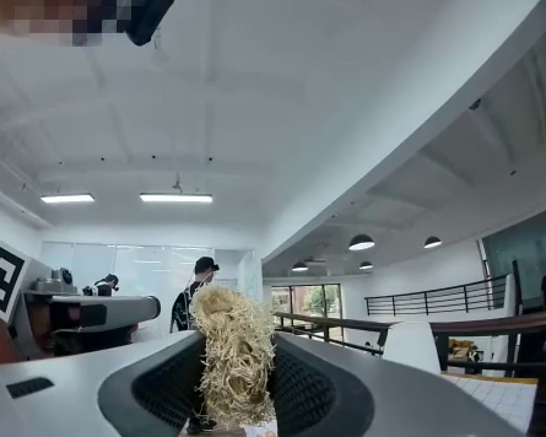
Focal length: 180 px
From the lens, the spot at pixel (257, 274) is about 4.02 metres away.
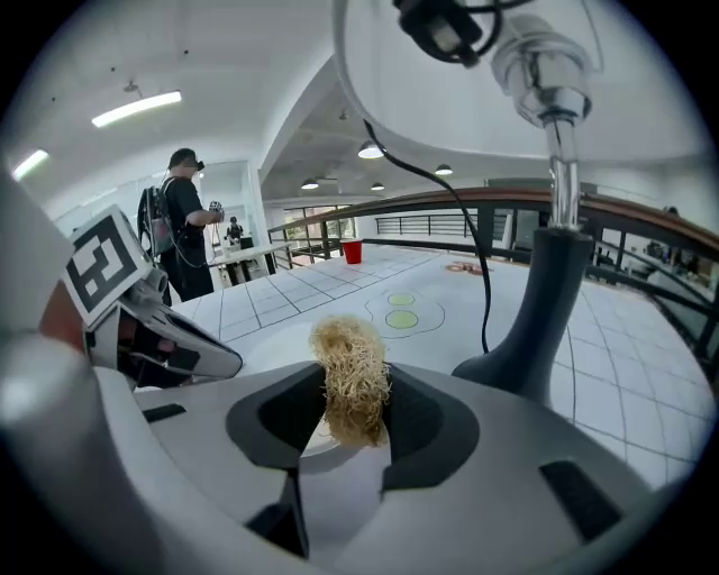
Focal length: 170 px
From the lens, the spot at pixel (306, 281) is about 0.43 metres away.
